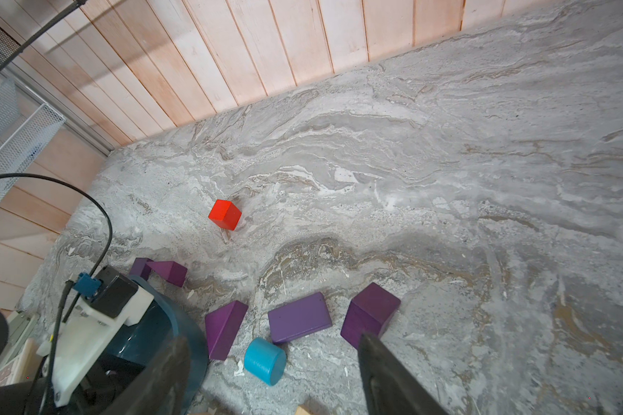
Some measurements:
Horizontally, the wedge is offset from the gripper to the left.
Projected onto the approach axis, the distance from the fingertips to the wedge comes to 113 millimeters.
